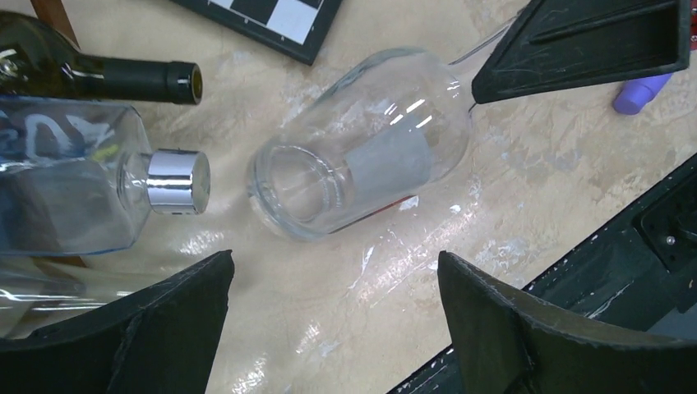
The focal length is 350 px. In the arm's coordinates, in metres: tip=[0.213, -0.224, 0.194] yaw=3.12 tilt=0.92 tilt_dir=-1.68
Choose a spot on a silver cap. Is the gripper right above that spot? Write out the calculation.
Silver cap: pixel (180, 167)
Where the gripper would land: (318, 240)
Gap right in the image ≈ -0.075 m
Gap up in the image ≈ 0.041 m
Image right, in the arm's axes = (cos(yaw), sin(yaw)) = (cos(3.12), sin(3.12)) = (-1.000, 0.022)
Image up, in the arm's axes = (-sin(yaw), cos(yaw)) = (-0.022, -1.000)
Move = gap right * image right + gap up * image up = -0.075 * (-1.000, 0.022) + 0.041 * (-0.022, -1.000) = (0.074, -0.043) m
New position = tip + move = (0.213, -0.224) + (0.074, -0.043) = (0.287, -0.267) m
Distance to move = sqrt(0.074^2 + (-0.043)^2) = 0.086 m
Lined up (within 0.02 m)? 0.086 >= 0.02, so no
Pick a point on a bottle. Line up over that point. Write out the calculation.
Bottle: pixel (85, 178)
Where the gripper would land: (318, 240)
Gap right in the image ≈ -0.110 m
Gap up in the image ≈ 0.034 m
Image right, in the arm's axes = (cos(yaw), sin(yaw)) = (cos(3.12), sin(3.12)) = (-1.000, 0.022)
Image up, in the arm's axes = (-sin(yaw), cos(yaw)) = (-0.022, -1.000)
Move = gap right * image right + gap up * image up = -0.110 * (-1.000, 0.022) + 0.034 * (-0.022, -1.000) = (0.109, -0.036) m
New position = tip + move = (0.213, -0.224) + (0.109, -0.036) = (0.322, -0.260) m
Distance to move = sqrt(0.109^2 + (-0.036)^2) = 0.115 m
Lined up before moving (within 0.02 m)? 0.115 >= 0.02, so no
